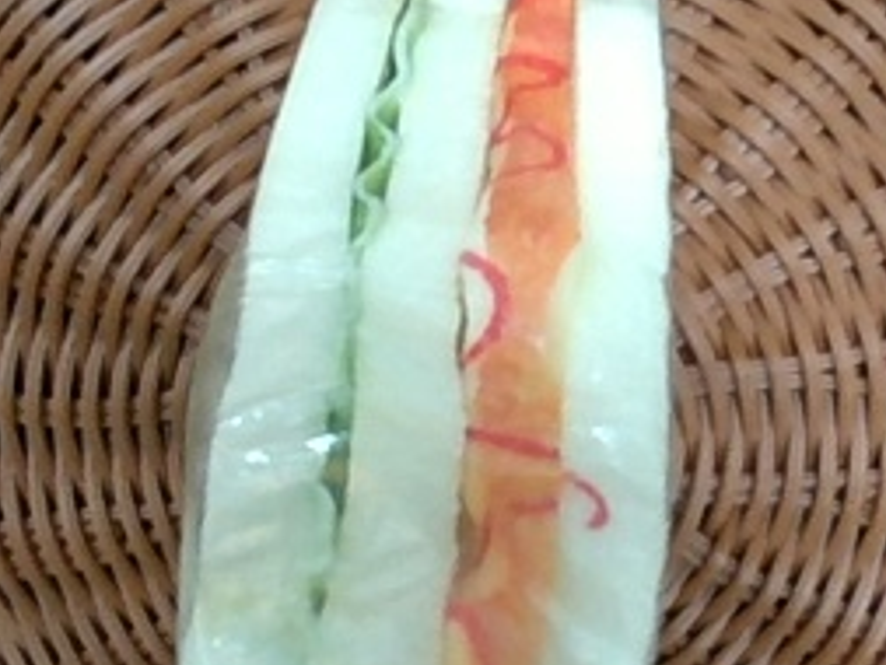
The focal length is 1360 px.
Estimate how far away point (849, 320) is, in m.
0.219
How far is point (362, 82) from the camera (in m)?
0.170
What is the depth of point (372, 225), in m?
0.155
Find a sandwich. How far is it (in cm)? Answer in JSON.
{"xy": [425, 558], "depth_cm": 13.7}
